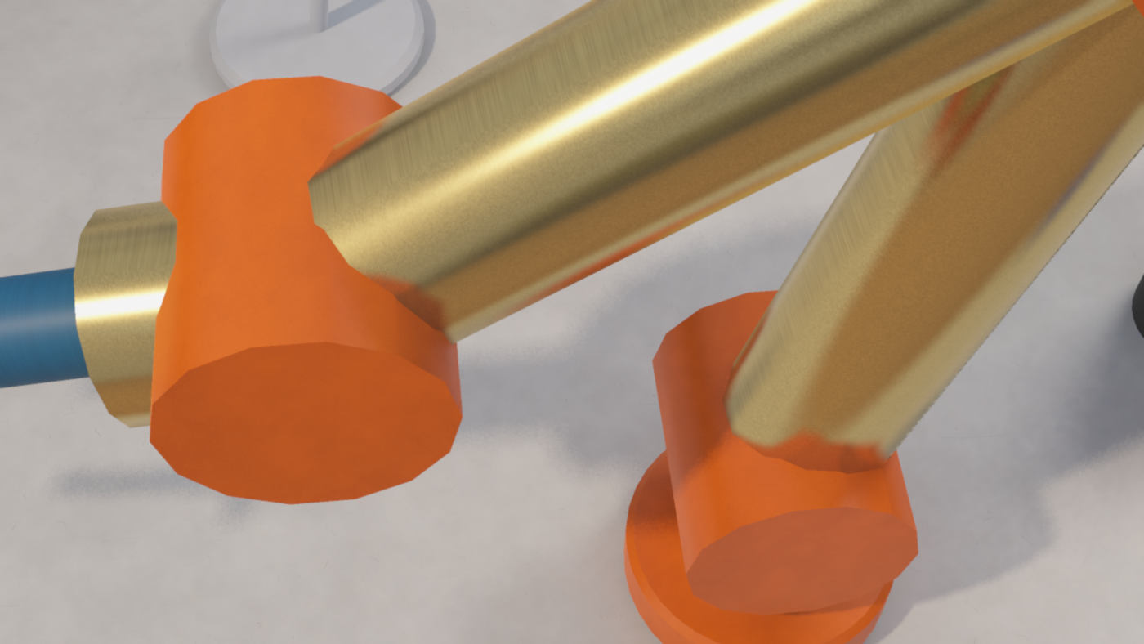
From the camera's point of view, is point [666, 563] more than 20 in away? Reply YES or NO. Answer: YES
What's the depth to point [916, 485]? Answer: 35.6 in
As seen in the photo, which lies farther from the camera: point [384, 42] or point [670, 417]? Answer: point [384, 42]
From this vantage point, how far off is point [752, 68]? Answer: 19.7 in
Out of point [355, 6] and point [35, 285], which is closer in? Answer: point [35, 285]
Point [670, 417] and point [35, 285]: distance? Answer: 12.1 in
